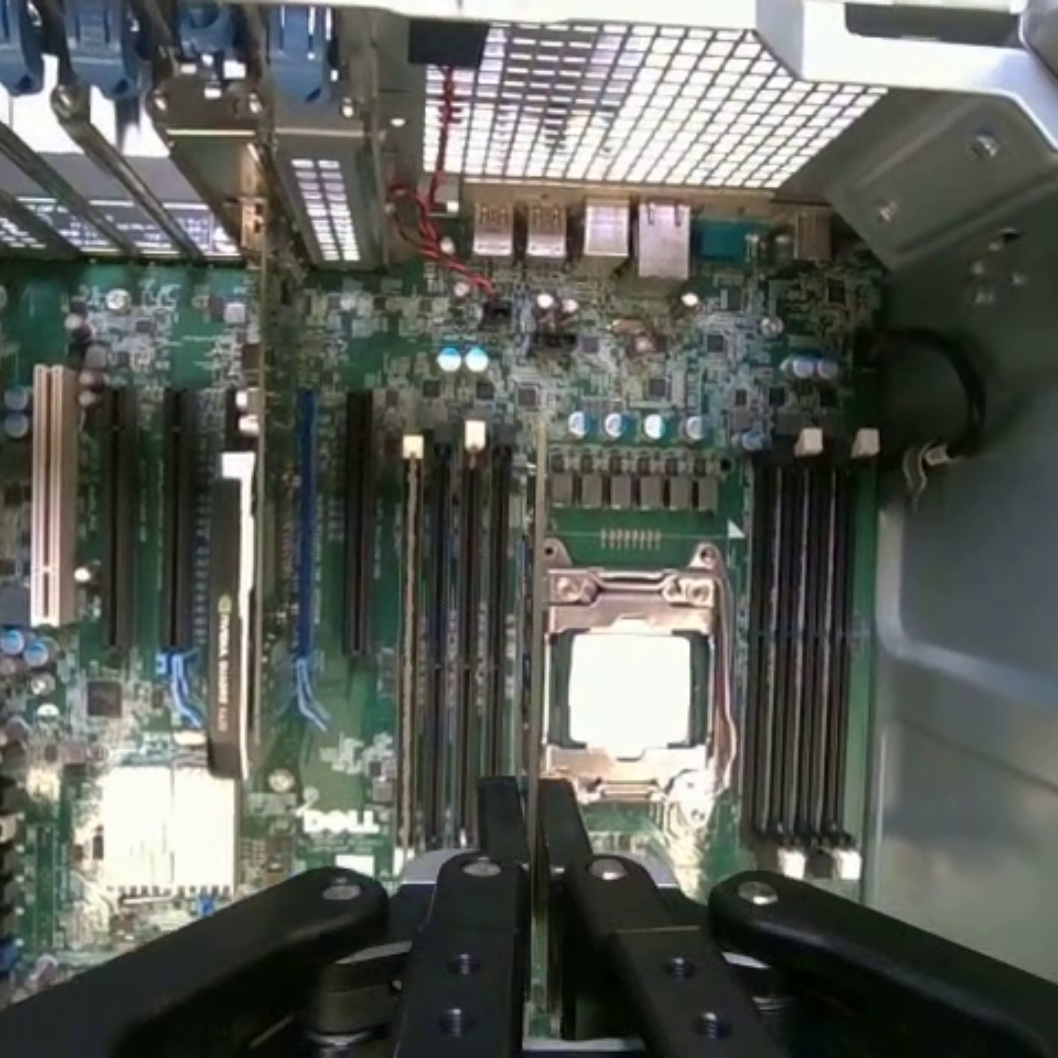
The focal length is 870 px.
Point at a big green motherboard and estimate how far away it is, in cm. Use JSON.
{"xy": [331, 549], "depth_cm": 30.2}
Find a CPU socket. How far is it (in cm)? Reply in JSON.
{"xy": [640, 710], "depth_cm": 30.3}
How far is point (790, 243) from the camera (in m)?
0.30
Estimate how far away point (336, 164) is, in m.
0.21
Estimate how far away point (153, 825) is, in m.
0.29
